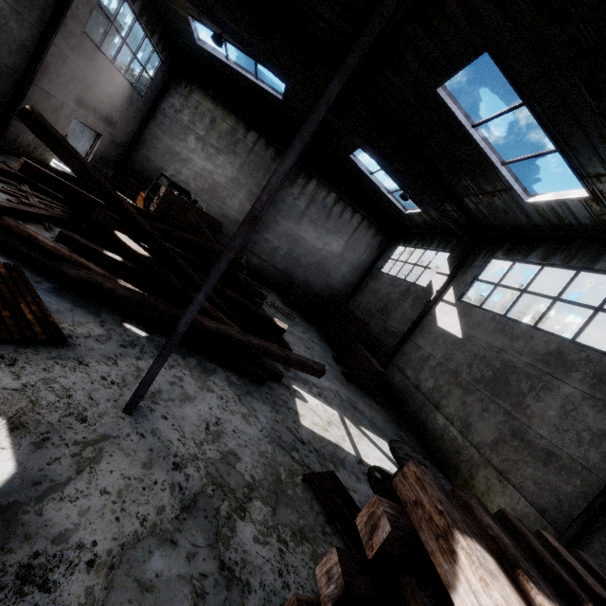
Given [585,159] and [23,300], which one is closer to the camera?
[23,300]

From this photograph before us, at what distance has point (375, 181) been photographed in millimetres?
16344

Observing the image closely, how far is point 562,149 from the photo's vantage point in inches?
277

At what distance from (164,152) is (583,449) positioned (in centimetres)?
2103

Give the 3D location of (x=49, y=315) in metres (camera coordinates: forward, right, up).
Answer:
(4.26, -3.56, -0.18)

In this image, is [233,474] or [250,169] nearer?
[233,474]

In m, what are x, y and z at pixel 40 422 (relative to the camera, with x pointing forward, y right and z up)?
(2.97, -2.57, -1.17)

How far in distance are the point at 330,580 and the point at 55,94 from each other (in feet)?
50.1

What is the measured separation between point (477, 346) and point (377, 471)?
5.91 metres

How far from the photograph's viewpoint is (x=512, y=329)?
913 cm

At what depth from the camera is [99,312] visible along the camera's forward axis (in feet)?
17.3

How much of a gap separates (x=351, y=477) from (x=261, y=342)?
3031 millimetres

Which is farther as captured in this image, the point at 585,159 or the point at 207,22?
the point at 207,22

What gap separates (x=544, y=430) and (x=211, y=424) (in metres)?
7.51

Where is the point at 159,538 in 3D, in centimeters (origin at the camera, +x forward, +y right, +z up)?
(271, -128, -210)

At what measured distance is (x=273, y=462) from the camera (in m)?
4.55

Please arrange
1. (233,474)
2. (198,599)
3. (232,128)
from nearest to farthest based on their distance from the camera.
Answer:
(198,599) → (233,474) → (232,128)

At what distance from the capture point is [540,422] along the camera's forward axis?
7.20m

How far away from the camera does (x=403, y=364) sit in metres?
12.5

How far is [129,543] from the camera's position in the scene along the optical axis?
8.31ft

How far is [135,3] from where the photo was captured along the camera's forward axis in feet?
37.5

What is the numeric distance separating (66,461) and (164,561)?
126 centimetres

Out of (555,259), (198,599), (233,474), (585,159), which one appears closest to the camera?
(198,599)
